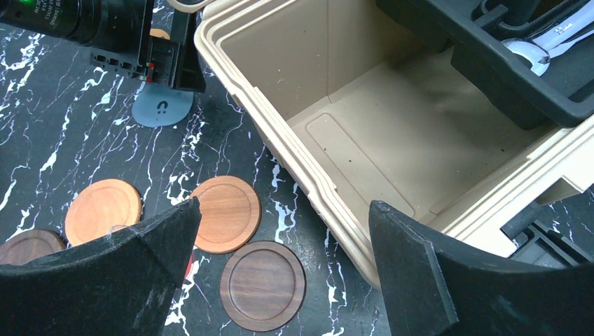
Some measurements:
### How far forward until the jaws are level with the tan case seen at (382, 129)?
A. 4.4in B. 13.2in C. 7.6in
C

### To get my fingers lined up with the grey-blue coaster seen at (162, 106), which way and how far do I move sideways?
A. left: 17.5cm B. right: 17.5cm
A

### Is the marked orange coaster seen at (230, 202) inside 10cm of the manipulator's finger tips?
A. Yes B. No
B

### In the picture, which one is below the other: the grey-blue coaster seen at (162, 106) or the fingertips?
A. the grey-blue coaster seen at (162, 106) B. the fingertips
B

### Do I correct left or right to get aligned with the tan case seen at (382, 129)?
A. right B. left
A

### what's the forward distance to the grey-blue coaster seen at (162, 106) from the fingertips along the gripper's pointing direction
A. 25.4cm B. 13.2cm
A

